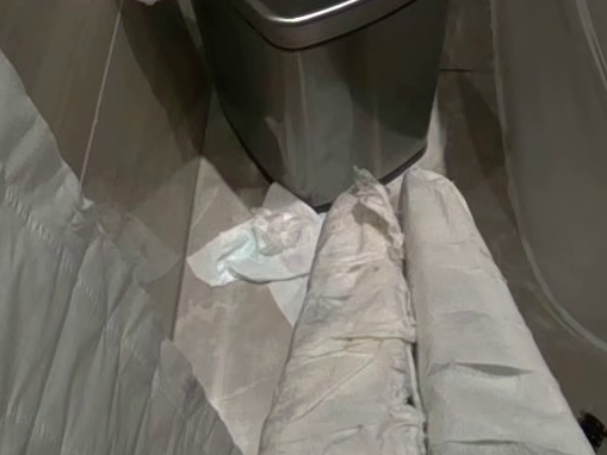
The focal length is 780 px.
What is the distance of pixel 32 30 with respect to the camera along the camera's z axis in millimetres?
437

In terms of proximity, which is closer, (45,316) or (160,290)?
(45,316)

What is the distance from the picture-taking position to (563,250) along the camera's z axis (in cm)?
68.7

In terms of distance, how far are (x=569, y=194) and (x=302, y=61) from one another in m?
0.26

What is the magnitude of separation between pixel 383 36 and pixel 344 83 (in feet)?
0.18

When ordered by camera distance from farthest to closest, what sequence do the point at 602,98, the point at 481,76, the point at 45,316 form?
the point at 481,76, the point at 602,98, the point at 45,316

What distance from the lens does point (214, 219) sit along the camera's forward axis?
0.81m

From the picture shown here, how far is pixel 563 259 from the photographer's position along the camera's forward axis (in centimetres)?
69.3

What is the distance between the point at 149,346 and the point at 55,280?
114 millimetres

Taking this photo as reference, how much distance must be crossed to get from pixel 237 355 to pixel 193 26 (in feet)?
1.11

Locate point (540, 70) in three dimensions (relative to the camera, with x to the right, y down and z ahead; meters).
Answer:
(0.214, -0.140, 0.687)

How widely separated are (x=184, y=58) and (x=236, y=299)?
24.3 cm

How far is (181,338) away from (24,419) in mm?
524

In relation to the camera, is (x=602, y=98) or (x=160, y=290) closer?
(x=602, y=98)

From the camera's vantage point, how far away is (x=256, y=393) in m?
0.72

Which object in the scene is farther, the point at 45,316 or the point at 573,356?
the point at 573,356

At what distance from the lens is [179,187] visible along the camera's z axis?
0.77 meters

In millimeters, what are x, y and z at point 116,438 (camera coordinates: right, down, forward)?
(-77, 89, 320)

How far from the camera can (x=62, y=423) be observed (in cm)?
26.1

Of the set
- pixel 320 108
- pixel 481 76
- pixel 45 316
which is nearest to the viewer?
pixel 45 316

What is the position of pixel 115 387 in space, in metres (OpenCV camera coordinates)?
(-0.076, 0.066, 0.314)

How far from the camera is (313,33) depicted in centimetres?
53.8

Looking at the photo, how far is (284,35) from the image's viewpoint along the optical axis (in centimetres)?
54.0
